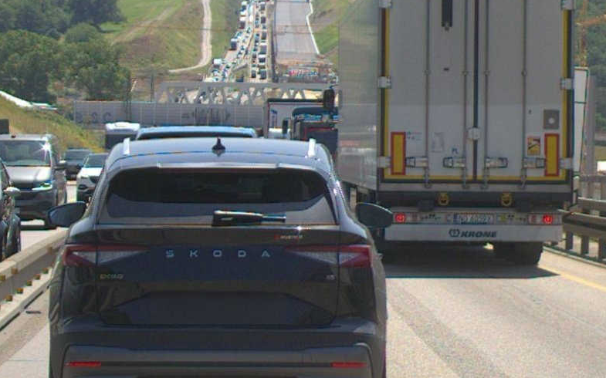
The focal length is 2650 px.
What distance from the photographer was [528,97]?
113 feet

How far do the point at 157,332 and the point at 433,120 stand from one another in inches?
849

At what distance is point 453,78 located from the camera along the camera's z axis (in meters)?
34.5

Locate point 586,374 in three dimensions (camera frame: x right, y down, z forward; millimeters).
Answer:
(1993, 1300, 18648)

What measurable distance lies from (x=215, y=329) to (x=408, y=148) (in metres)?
21.2

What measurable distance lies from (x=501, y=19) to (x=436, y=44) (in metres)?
0.91

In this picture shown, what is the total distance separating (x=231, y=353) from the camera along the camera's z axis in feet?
43.3

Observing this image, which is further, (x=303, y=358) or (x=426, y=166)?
(x=426, y=166)

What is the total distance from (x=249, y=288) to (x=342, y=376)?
25.5 inches

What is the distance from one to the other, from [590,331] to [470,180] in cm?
1144

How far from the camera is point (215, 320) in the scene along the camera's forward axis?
13260 millimetres

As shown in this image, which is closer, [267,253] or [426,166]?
[267,253]

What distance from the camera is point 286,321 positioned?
13.1m

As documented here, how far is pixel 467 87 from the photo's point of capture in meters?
34.5

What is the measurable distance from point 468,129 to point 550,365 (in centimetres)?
1534

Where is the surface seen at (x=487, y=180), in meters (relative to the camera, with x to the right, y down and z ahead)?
(2.40, -0.11, 34.51)

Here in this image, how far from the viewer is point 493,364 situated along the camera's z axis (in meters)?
19.5

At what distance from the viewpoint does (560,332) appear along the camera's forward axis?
75.2ft

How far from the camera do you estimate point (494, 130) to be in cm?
3455

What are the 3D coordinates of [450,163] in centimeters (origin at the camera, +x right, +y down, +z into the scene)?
(193, -34, 3455)
